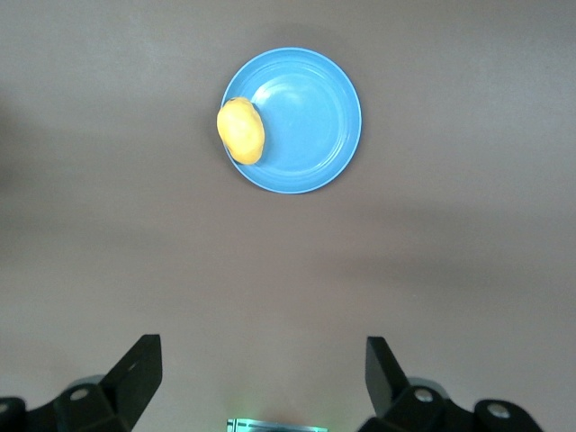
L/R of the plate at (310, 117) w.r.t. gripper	right
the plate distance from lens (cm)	50.8
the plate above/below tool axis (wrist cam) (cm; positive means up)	16.4
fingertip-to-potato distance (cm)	34.1
